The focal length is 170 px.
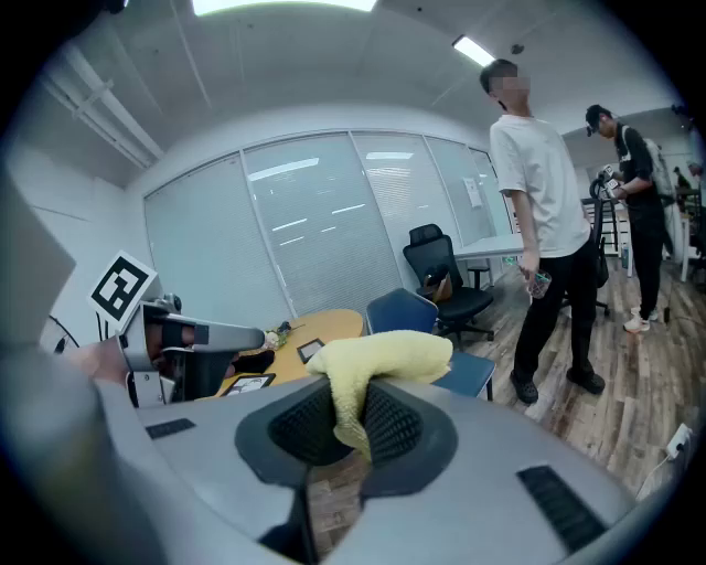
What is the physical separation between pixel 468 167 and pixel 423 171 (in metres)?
1.150

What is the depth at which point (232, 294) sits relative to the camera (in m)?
1.158

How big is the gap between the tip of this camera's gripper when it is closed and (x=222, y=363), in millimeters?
138

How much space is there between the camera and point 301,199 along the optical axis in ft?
4.230

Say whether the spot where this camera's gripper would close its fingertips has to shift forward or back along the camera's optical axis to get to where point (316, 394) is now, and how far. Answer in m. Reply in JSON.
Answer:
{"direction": "back", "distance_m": 0.024}

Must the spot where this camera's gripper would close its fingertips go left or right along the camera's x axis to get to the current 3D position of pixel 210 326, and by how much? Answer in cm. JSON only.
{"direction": "left", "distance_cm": 12.9}

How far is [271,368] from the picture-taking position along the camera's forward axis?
2.033 feet

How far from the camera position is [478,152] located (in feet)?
6.970

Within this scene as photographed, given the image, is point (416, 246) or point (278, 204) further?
point (416, 246)

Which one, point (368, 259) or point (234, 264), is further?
point (368, 259)

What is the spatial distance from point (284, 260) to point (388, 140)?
5.809 ft

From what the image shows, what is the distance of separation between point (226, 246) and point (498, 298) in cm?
298.9

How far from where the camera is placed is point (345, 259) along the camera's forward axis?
1446 millimetres

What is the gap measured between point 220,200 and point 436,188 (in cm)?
228.2

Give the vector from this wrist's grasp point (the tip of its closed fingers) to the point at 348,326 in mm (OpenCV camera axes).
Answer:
(-17, 135, 715)

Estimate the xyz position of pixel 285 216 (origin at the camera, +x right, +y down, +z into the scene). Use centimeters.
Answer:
(-55.6, -59.0, 125.9)

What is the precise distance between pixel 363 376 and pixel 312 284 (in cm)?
132.0

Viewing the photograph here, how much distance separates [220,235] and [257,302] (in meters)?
0.630

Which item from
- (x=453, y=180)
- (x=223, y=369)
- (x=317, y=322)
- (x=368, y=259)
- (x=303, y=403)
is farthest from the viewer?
(x=453, y=180)

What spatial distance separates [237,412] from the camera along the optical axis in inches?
1.99

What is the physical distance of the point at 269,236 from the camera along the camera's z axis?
123.1cm

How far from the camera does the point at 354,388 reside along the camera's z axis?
91 mm

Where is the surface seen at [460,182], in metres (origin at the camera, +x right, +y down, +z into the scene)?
(1.534, -1.508, 1.901)

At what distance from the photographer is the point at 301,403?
0.070m

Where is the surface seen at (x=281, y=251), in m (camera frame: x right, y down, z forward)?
(-0.571, -0.302, 1.270)

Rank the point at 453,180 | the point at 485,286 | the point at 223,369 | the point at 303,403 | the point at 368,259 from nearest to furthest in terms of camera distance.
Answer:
the point at 303,403 → the point at 223,369 → the point at 368,259 → the point at 453,180 → the point at 485,286

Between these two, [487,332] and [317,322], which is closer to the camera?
[317,322]
